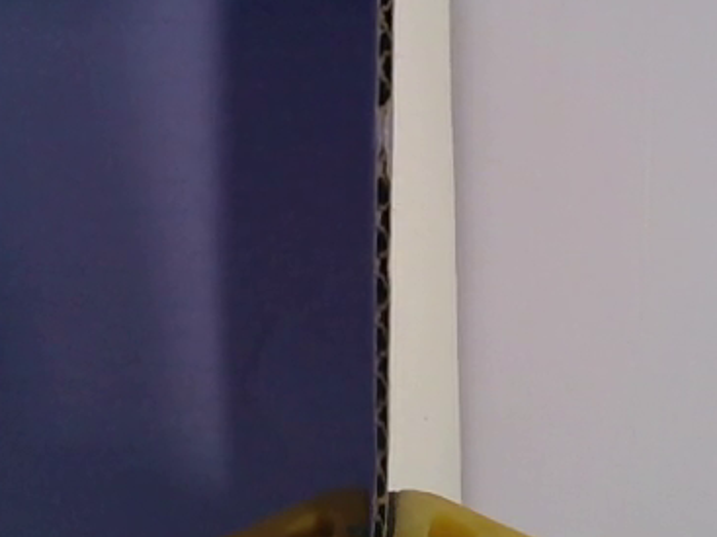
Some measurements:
Q1. In the actual world, the spot at pixel (590, 301) is how far from the spot at pixel (712, 110)?
A: 74 centimeters B: 42 centimeters C: 23 centimeters D: 13 centimeters
A1. D: 13 centimeters

Q2. Give me the direct distance from the spot at pixel (448, 241) to the spot at pixel (651, 426).
A: 11 centimeters B: 17 centimeters
A2. B: 17 centimeters

Q3. What's the depth to the spot at pixel (522, 14)?
A: 31 centimeters B: 45 centimeters
A3. B: 45 centimeters

Q4. For this image, determine the depth of the spot at pixel (448, 241).
A: 49 centimeters B: 27 centimeters
A4. A: 49 centimeters

Q5. For the spot at pixel (712, 198) and the spot at pixel (520, 297), whose distance to the camera is larger?
A: the spot at pixel (520, 297) B: the spot at pixel (712, 198)
A5. A: the spot at pixel (520, 297)

Q6. Range to the spot at pixel (590, 301)?
A: 47 centimeters B: 32 centimeters
A6. A: 47 centimeters

Q7. For the log: distance between the spot at pixel (522, 14) and the spot at pixel (520, 297)?
A: 18 centimeters B: 10 centimeters C: 32 centimeters D: 57 centimeters
A7. A: 18 centimeters

